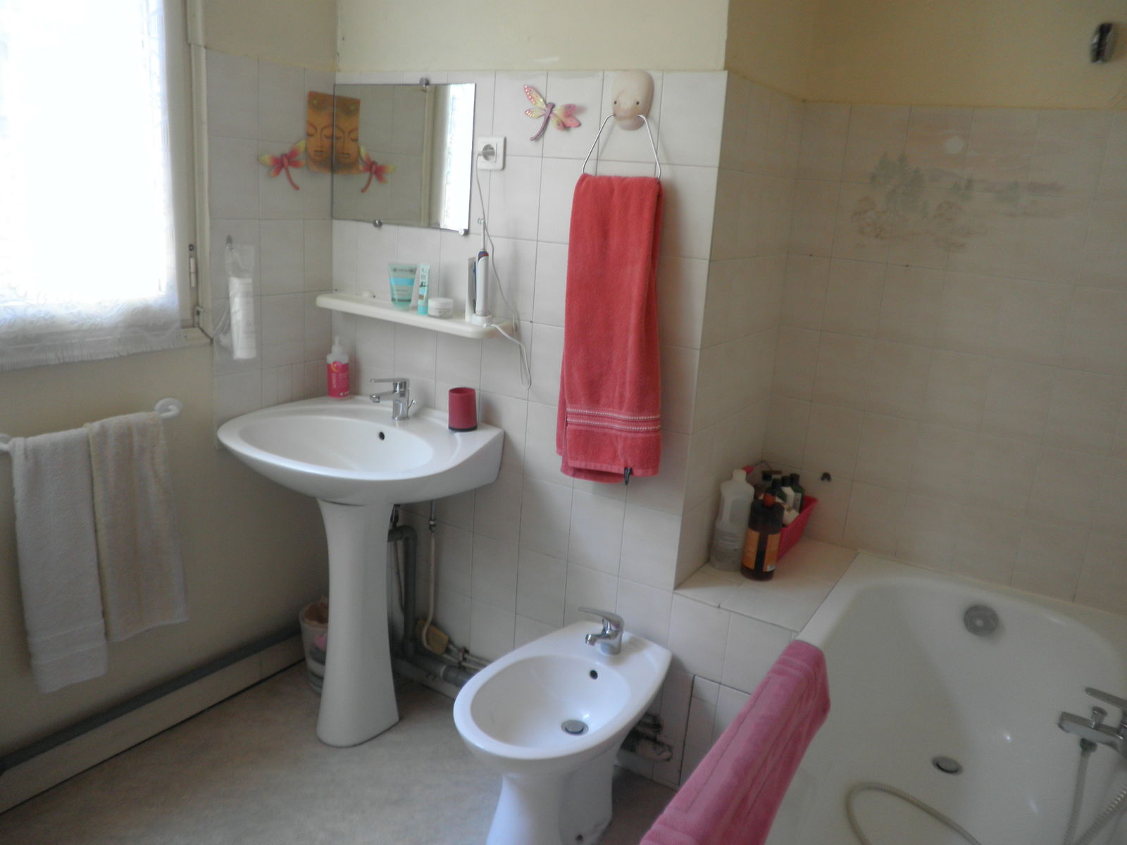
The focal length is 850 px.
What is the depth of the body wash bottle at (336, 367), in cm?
242.7
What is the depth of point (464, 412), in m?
2.17
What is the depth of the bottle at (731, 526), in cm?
224.6
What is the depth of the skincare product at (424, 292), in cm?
222.3
